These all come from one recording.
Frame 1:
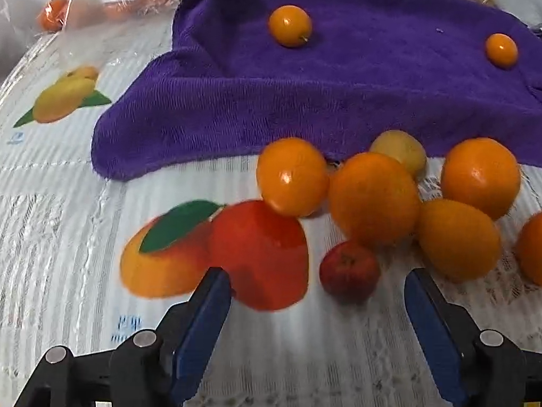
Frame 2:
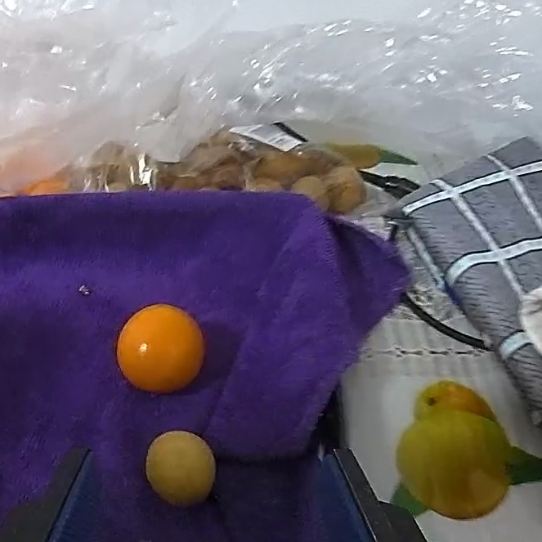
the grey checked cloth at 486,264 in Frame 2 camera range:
19.8 centimetres
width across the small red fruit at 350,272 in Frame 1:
2.3 centimetres
